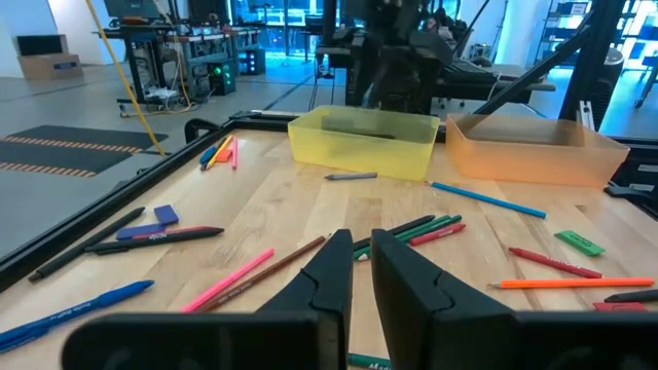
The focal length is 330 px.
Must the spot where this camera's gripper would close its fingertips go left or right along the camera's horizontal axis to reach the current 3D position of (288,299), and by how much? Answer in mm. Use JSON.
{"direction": "left", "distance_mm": 18}

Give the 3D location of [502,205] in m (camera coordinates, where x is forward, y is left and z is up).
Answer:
(0.476, -0.245, -0.023)

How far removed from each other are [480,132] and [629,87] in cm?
631.6

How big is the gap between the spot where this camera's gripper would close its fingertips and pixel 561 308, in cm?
29.7

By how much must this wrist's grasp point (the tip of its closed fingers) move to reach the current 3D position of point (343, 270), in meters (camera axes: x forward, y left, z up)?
(-0.034, 0.007, 0.001)

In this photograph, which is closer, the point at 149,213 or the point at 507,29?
the point at 149,213

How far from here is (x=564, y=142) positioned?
664 millimetres

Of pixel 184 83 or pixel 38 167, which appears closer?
pixel 38 167

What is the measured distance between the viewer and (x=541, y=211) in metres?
0.468

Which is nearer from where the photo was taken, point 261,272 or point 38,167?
point 261,272

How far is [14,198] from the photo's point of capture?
7.123ft

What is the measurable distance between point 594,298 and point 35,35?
6.851 m

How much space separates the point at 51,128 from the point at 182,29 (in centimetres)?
188.2

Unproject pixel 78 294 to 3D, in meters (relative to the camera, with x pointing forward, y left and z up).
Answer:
(0.307, 0.236, -0.099)

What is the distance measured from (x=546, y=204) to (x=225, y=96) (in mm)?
4971

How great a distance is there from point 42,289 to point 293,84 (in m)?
5.417

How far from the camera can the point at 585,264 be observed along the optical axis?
0.363 meters

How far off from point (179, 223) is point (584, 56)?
29.71 inches

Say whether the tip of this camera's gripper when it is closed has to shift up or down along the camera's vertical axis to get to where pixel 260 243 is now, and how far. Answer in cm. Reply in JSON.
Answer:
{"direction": "down", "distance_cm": 4.4}

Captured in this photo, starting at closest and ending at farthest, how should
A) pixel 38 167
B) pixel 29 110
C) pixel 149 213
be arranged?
pixel 149 213 < pixel 38 167 < pixel 29 110

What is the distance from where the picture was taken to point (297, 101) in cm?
456.7

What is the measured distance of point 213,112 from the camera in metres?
4.086

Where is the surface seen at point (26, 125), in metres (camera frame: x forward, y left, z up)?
(3.537, 3.278, 0.677)

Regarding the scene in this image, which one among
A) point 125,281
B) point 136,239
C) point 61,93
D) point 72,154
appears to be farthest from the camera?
point 61,93

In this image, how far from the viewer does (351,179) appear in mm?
550

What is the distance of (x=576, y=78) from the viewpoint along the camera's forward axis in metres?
0.642

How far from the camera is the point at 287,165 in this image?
1.948 feet
